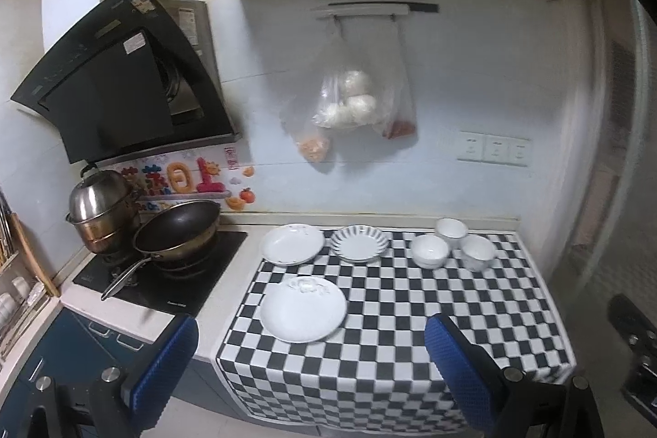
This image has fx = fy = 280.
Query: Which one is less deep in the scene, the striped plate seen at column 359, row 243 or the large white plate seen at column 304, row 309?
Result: the large white plate
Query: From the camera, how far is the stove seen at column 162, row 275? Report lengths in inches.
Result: 33.4 in
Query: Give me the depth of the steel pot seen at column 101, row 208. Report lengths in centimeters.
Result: 76.7 cm
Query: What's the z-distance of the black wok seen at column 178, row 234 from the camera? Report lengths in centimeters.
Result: 91.4 cm
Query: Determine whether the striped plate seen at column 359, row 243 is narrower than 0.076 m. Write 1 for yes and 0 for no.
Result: 0
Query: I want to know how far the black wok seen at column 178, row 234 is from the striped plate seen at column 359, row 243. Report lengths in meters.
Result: 0.621 m
